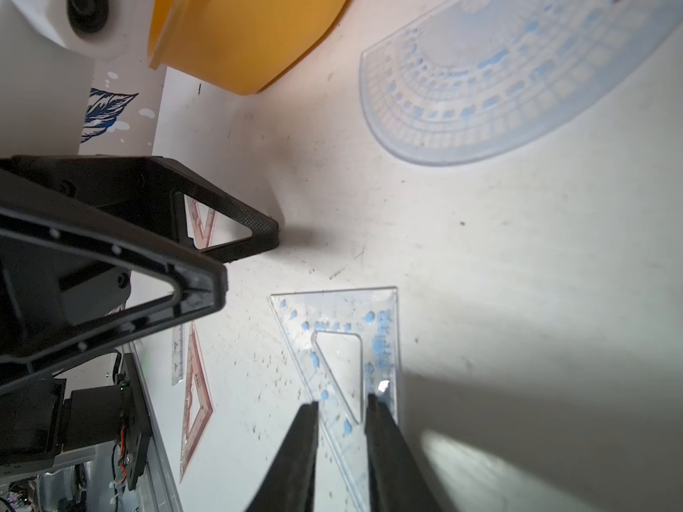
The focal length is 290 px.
Q: Which has the larger depth value, pixel [277, 216] or pixel [496, 155]?
A: Pixel [277, 216]
Q: What's the camera's distance to pixel [533, 256]?
A: 7.4 cm
Q: depth of pixel [40, 293]
A: 8.7 cm
Q: Pixel [26, 19] vs pixel [135, 416], which is nearer the lens?
A: Pixel [26, 19]
Q: what depth is pixel [479, 353] at
A: 8.0 cm
